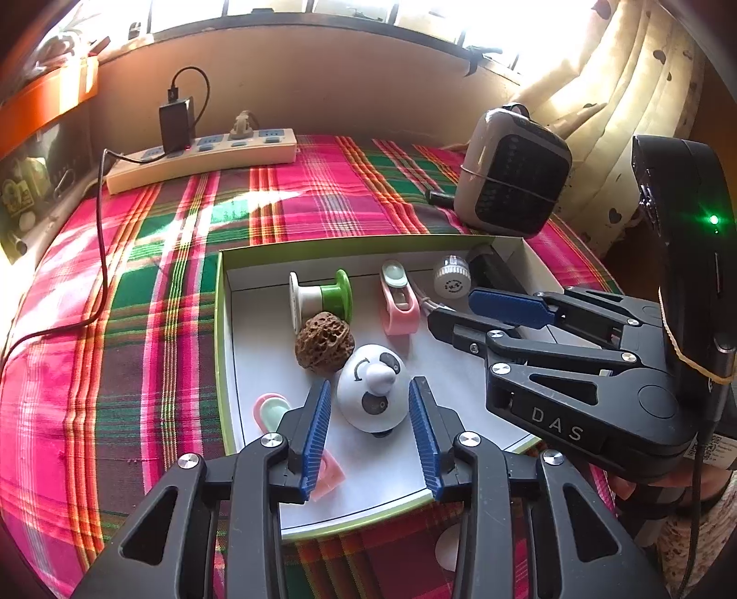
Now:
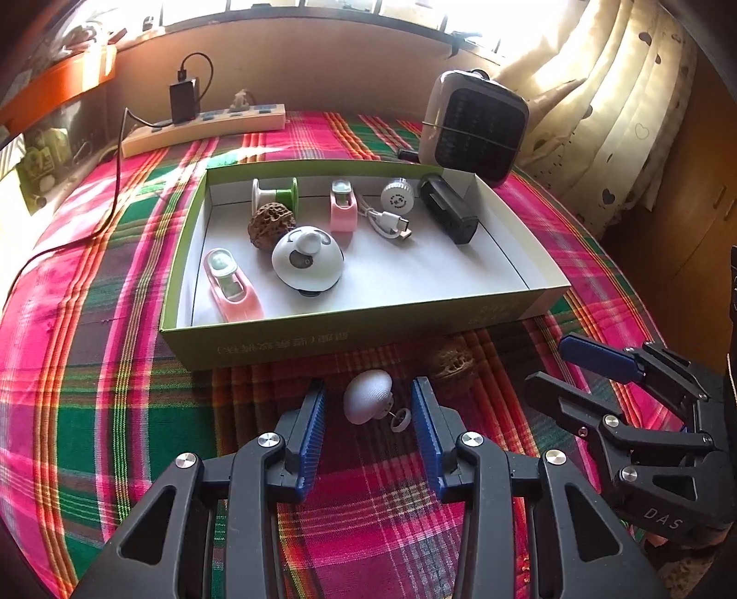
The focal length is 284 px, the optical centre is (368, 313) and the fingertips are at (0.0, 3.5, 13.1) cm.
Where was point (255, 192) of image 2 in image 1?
[296, 293]
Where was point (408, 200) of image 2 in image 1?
[465, 285]
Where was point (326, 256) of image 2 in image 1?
[399, 390]
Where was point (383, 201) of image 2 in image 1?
[437, 286]
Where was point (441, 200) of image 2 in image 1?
[496, 280]
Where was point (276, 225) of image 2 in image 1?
[333, 350]
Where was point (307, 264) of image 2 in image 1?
[382, 408]
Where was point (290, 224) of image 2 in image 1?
[349, 343]
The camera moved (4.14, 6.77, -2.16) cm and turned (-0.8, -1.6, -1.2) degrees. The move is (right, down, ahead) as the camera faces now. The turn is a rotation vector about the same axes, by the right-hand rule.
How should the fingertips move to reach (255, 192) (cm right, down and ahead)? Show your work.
Match in image 1: (296, 293)
Lens distortion: too large to triangulate
Depth ≈ 16.0 cm
Right of the camera ≈ -7.2 cm
Down from the camera ≈ -7.7 cm
From the fingertips = (right, down, depth) - fingertips = (-7.2, -7.7, 16.0) - (0.0, 3.5, 13.1) = (-7.2, -11.2, 2.9) cm
Between the fingers? no
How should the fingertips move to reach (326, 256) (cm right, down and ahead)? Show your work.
Match in image 1: (399, 390)
Lens distortion: small
Without the rotation = (399, 390) rotated by (0.8, 1.6, 1.2) degrees = (405, 387)
Shift in y = 387 - 256 = 131 px
Pixels from centre = 387 - 313 = 74 px
Depth = (focal length · move down - pixels from centre · move ahead) / shift = (284 · 6.77 - 74 · (-2.16)) / 131 = (1922.68 - (-159.84)) / 131 = 2082.52 / 131 = 15.9 cm
Right of the camera = (x - centre x) · depth / focal length = (326 - 368) · 15.9 / 284 = -2.4 cm
Down from the camera = (y - centre y) · depth / focal length = (256 - 313) · 15.9 / 284 = -3.2 cm
From the fingertips = (right, down, depth) - fingertips = (-2.4, -3.2, 15.9) - (0.0, 3.5, 13.1) = (-2.4, -6.7, 2.8) cm
Between the fingers? no
